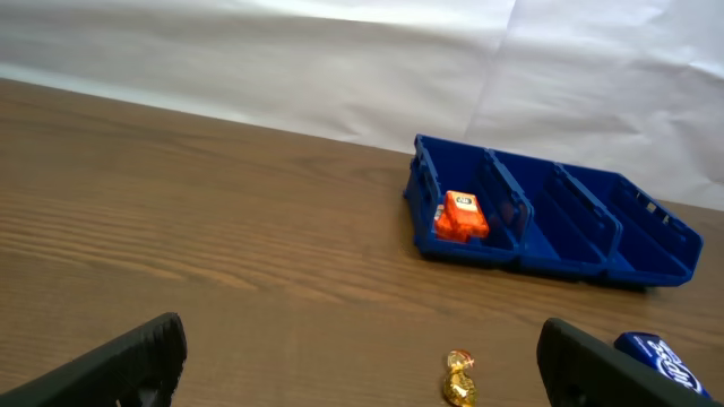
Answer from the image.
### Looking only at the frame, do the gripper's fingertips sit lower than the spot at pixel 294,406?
no

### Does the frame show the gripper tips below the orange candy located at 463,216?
yes

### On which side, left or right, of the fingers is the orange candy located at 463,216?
right

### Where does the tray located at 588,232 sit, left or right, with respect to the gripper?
right

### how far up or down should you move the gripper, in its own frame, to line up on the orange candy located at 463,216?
0.119 m down

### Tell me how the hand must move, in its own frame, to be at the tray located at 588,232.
0.249 m right, 0.140 m down, 0.303 m forward

